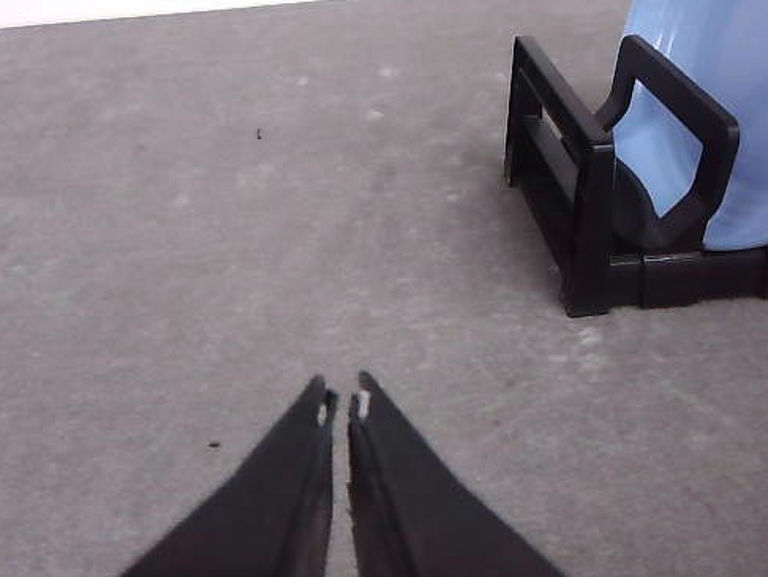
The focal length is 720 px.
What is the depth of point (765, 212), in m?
0.285
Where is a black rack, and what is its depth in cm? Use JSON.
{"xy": [617, 252], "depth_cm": 30.4}
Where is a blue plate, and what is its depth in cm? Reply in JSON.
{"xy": [729, 2], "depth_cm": 35.0}
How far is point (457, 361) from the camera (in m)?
0.285
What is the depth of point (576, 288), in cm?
29.8
